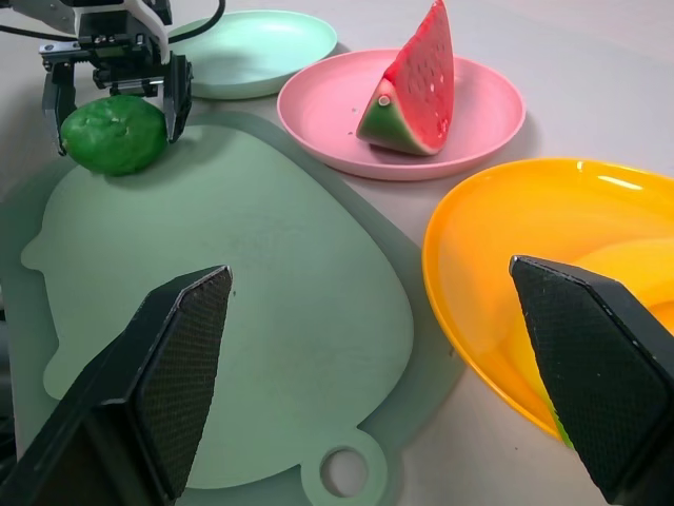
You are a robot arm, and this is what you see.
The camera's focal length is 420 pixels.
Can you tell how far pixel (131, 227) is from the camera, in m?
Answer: 0.266
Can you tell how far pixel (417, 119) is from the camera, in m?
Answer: 0.266
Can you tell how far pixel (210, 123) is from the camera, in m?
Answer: 0.350
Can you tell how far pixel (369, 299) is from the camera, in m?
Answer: 0.220
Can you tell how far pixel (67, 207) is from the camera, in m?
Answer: 0.281
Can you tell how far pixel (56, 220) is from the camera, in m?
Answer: 0.272
